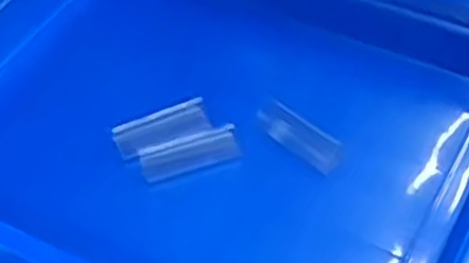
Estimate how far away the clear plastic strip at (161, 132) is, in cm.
42.0
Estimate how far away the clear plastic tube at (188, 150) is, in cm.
41.4
